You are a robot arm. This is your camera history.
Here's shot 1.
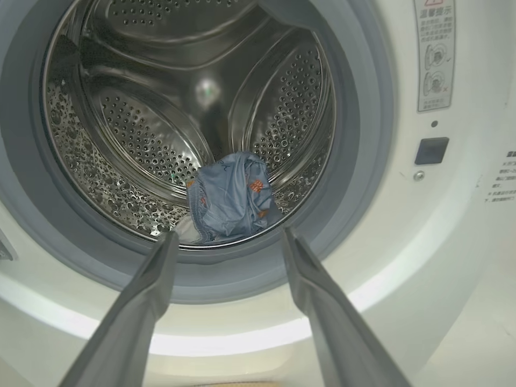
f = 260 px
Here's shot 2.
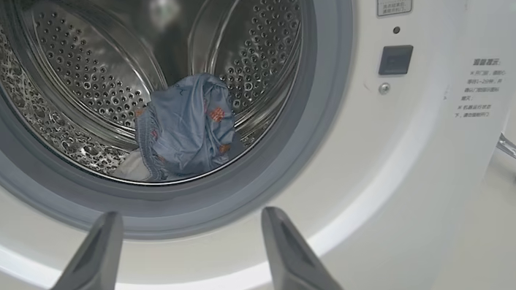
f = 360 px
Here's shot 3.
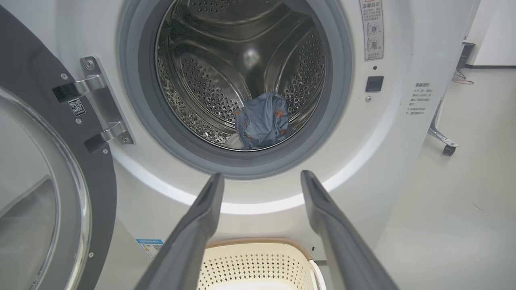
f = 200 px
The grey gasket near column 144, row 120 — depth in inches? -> 12.8 in.
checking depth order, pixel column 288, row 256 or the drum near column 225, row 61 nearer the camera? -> Pixel column 288, row 256.
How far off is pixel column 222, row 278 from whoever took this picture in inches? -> 19.3 in.
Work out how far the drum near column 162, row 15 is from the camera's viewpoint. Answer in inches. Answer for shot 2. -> 23.4 in.
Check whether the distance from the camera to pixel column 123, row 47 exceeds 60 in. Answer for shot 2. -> No.
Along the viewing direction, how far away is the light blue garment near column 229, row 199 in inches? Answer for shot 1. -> 14.4 in.
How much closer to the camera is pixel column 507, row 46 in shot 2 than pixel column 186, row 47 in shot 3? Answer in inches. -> 11.5 in.
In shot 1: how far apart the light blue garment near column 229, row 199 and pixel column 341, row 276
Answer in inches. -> 6.7 in.
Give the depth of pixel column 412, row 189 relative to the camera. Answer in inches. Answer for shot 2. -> 13.9 in.
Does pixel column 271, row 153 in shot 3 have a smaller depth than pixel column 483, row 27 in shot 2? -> No.
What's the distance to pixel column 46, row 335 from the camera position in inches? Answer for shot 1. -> 11.2 in.
